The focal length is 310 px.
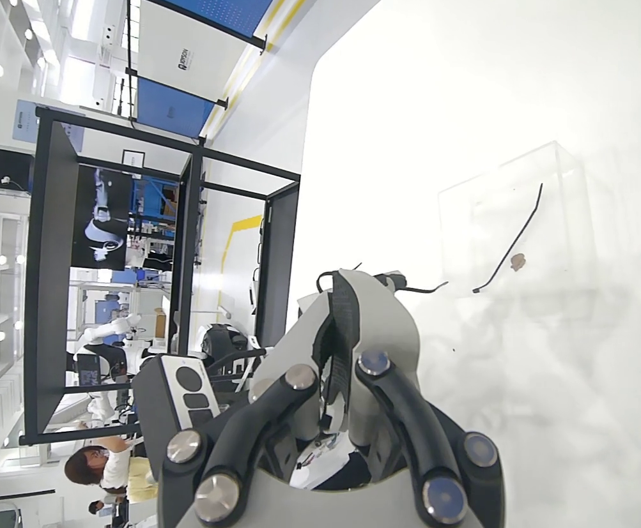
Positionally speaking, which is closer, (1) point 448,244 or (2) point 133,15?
(1) point 448,244

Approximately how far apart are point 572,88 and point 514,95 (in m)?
0.05

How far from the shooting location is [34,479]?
3.07 meters

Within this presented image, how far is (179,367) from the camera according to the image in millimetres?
188

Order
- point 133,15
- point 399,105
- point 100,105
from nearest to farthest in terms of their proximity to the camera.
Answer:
point 399,105 < point 133,15 < point 100,105

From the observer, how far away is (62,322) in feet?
2.75

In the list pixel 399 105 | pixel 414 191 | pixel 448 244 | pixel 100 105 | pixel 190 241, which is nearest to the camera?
pixel 448 244

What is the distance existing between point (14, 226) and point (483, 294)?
5447 mm

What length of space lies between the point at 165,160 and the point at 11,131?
1515 mm

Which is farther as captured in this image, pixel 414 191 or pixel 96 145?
pixel 96 145

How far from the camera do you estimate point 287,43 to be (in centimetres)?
273.6

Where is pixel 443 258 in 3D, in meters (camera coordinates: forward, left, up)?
(0.301, -0.120, 0.001)

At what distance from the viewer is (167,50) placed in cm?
342.3

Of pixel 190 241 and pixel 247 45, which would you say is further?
pixel 247 45

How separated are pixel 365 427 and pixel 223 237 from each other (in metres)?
3.69

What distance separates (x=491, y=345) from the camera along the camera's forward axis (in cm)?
24.7

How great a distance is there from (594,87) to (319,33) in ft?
8.32

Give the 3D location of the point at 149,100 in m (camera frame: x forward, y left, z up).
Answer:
(4.090, 2.222, 2.079)

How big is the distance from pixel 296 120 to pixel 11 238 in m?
4.10

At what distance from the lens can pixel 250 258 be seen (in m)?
2.77

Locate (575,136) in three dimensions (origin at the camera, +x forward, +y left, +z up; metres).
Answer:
(0.208, -0.185, 0.093)

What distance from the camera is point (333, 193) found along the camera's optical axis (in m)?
0.50

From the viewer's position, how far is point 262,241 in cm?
135.4
